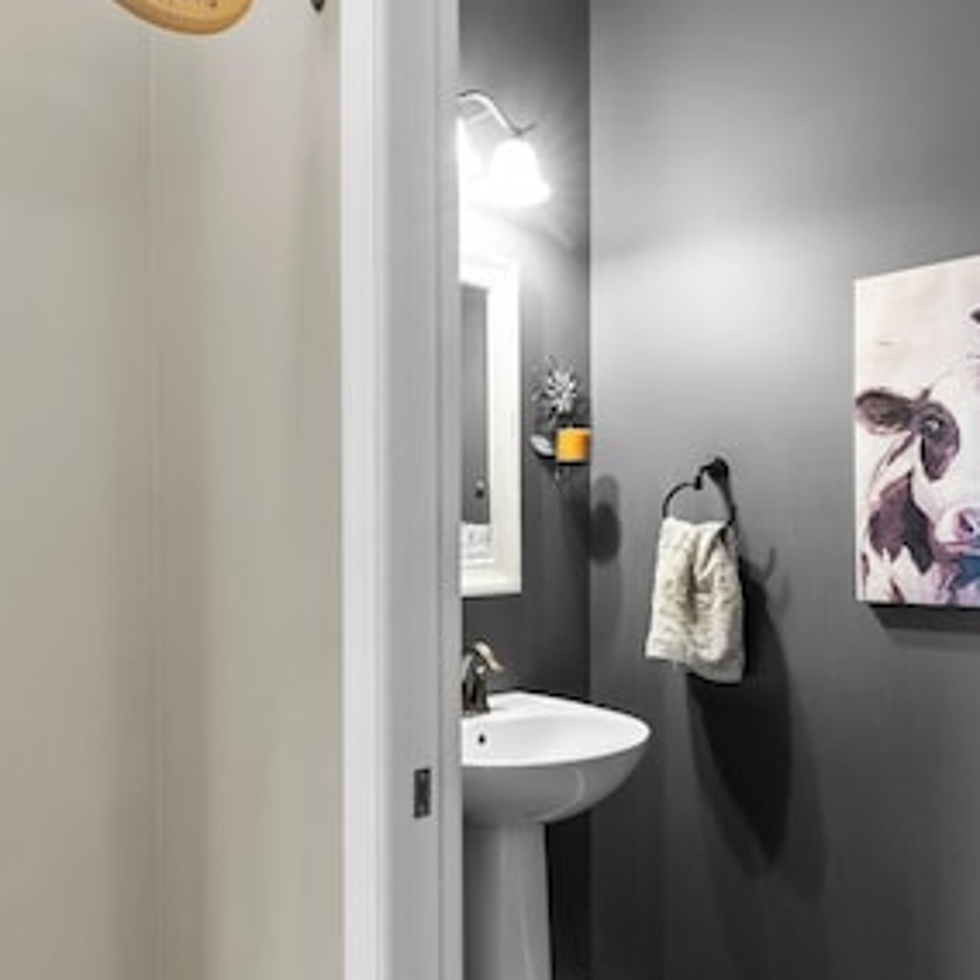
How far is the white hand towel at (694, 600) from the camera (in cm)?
205.5
